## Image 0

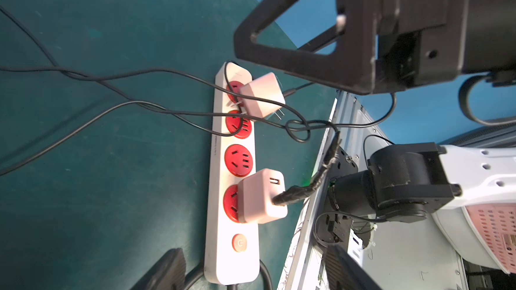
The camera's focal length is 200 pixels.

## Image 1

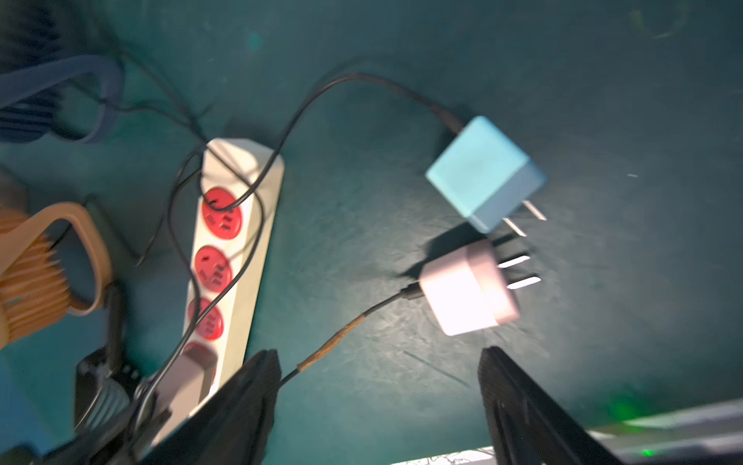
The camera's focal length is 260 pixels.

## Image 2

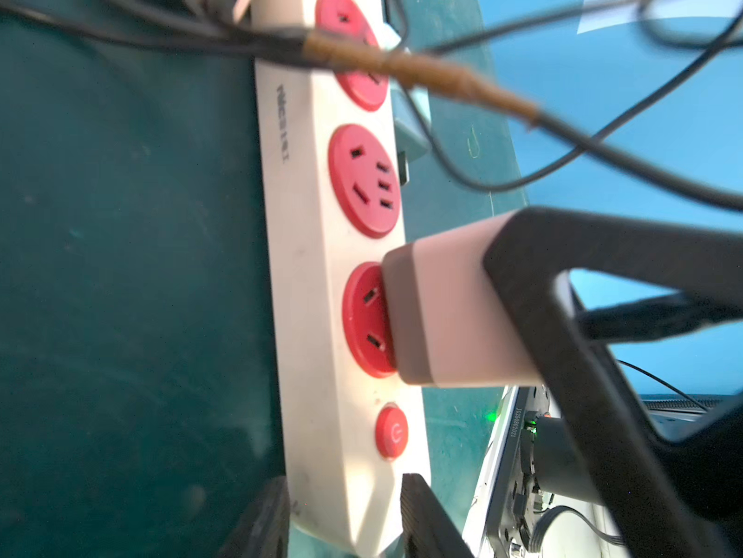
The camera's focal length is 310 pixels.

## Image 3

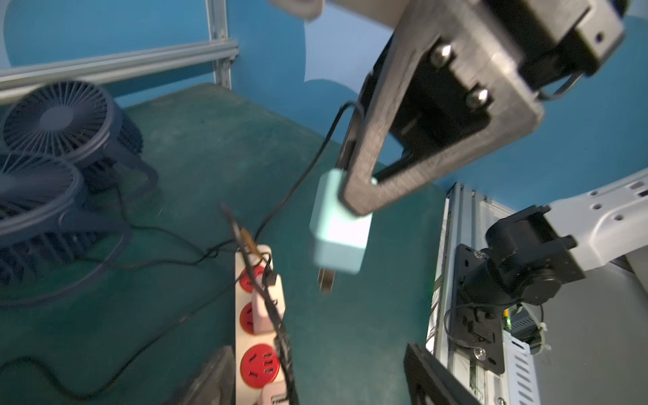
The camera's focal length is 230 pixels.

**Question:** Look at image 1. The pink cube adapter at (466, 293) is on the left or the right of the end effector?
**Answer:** Right

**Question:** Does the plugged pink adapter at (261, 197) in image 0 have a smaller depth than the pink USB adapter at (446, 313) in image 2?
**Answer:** No

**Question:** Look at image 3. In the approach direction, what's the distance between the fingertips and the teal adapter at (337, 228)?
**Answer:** 19 millimetres

